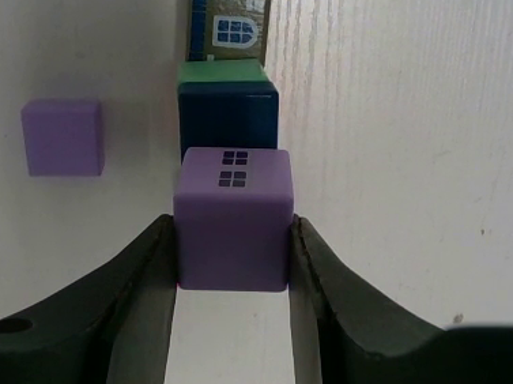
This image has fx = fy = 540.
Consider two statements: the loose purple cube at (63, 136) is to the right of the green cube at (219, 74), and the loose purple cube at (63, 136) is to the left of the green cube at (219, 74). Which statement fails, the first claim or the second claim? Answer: the first claim
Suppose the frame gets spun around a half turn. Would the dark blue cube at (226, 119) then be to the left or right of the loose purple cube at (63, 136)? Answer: left
